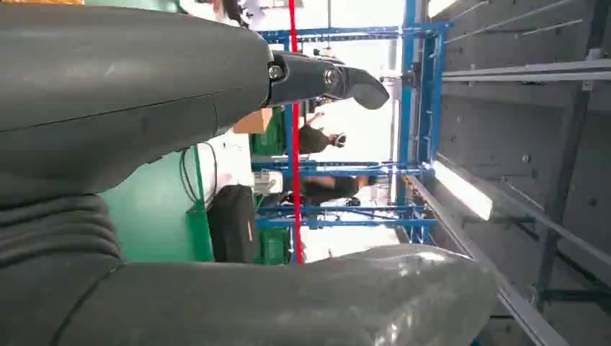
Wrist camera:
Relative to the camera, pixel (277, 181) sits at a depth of one hundred twenty-two centimetres.
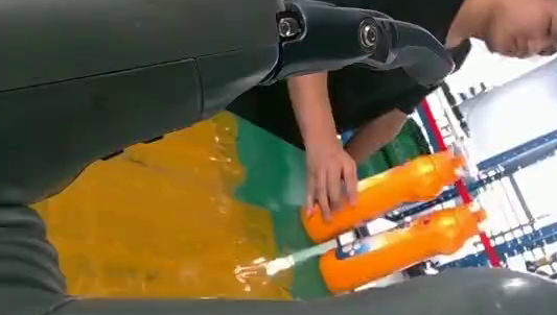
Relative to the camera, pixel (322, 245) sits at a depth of seventy-nine centimetres.
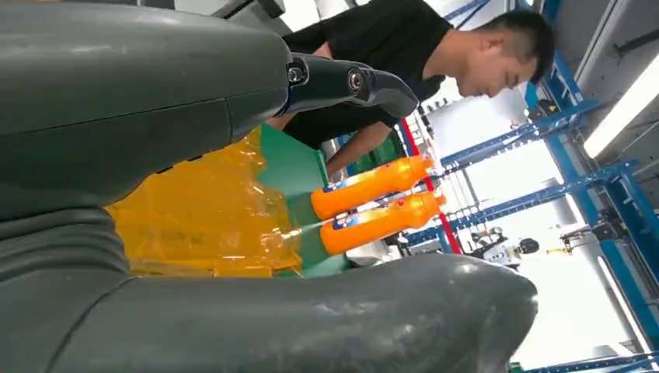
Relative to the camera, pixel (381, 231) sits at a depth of seventy-one centimetres.
